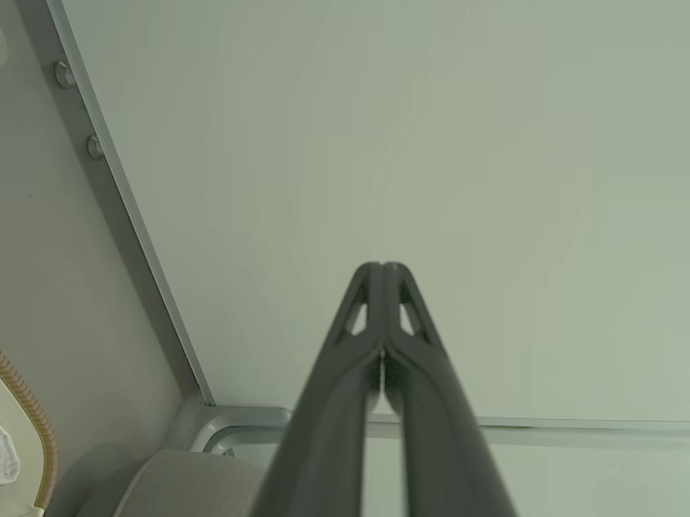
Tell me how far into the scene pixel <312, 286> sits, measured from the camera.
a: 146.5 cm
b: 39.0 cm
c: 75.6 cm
c

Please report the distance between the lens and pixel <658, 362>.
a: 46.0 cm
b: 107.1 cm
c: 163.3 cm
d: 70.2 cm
d

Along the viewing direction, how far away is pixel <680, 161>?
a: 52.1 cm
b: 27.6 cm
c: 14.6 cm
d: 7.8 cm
a

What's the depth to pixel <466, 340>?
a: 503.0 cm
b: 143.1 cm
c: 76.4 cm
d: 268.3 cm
c

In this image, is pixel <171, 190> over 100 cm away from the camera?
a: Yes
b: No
b

